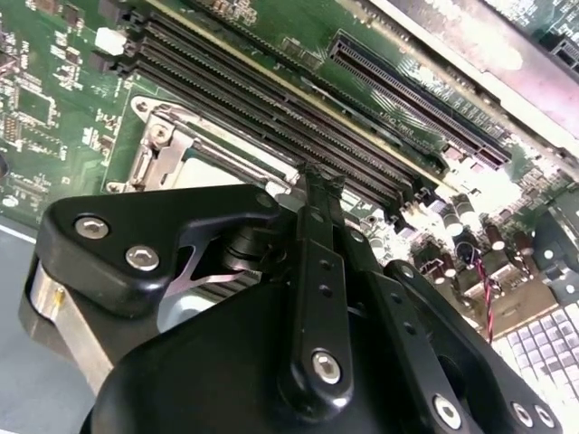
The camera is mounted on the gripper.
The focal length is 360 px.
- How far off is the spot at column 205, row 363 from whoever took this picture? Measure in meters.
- 0.061m.
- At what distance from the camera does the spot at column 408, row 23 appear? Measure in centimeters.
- 6.9cm.
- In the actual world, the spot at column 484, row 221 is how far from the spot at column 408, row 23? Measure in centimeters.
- 14.5cm.
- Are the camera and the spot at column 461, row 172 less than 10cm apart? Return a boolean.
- False
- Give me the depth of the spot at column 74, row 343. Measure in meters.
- 0.071m.
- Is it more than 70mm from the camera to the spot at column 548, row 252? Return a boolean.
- True
